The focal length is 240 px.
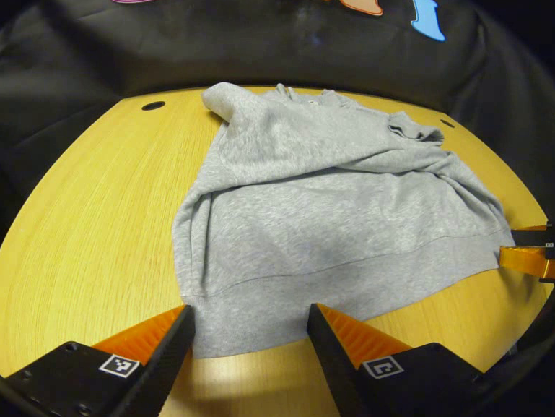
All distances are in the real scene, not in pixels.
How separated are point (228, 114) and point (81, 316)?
30.6 centimetres

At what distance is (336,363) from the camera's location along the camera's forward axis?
0.263 ft

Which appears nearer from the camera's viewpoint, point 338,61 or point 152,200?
point 152,200

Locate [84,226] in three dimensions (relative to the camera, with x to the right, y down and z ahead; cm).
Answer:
(-19.8, 1.9, 17.7)

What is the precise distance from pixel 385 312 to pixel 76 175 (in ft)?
1.343

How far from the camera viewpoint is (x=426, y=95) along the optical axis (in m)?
0.547

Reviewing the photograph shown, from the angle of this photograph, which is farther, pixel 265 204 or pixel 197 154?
pixel 197 154

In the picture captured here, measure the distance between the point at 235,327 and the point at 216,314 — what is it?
0.017m

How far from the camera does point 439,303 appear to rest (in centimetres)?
15.7

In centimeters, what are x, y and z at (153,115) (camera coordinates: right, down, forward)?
(-23.8, -21.3, 37.3)

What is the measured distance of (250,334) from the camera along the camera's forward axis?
13.1 cm

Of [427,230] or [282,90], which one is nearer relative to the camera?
[427,230]

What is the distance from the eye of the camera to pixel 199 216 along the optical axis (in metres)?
0.187

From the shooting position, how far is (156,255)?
16.8 centimetres

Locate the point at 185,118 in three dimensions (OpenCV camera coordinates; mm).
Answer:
(-160, -185, 360)

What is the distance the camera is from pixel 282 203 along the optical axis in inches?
8.26

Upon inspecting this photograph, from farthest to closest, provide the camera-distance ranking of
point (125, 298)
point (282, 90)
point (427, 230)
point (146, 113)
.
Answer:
1. point (282, 90)
2. point (146, 113)
3. point (427, 230)
4. point (125, 298)

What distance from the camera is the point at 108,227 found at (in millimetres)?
181

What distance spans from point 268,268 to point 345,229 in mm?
77

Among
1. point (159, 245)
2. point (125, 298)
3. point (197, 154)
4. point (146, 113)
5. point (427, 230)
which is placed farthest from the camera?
point (146, 113)

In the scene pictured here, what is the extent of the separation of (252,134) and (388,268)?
0.200 metres

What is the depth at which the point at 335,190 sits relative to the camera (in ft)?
0.769

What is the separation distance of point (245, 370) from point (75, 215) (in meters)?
0.246
